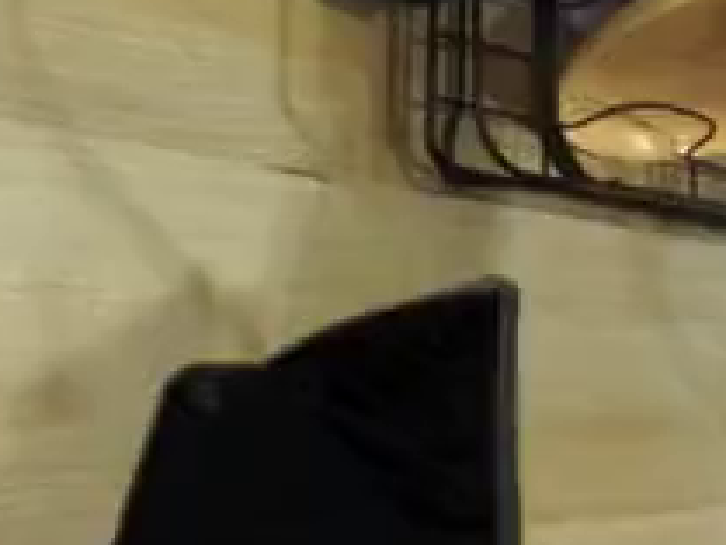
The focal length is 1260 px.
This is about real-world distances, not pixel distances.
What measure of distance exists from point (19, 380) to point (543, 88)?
7.50 inches

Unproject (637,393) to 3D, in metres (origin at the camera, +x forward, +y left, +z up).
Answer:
(0.598, -0.132, -0.059)

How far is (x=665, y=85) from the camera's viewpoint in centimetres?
54.8

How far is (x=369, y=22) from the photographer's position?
50.1cm

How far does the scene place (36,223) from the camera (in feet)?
1.333

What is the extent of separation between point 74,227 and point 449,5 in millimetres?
195

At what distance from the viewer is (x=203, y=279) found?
0.444 meters

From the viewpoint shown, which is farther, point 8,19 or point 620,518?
point 620,518

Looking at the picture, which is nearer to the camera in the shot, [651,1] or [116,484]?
[116,484]

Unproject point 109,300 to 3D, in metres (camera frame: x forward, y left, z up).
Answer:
(0.422, 0.080, -0.009)

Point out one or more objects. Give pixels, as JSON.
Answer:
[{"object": "rack", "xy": [724, 164]}]

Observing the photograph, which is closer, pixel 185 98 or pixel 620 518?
pixel 185 98

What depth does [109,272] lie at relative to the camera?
16.62 inches

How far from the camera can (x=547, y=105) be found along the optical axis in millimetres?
422

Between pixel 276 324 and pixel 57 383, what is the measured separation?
0.084 meters

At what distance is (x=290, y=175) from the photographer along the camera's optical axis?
471 millimetres

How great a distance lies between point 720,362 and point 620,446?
9.4 cm

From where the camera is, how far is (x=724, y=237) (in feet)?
2.143
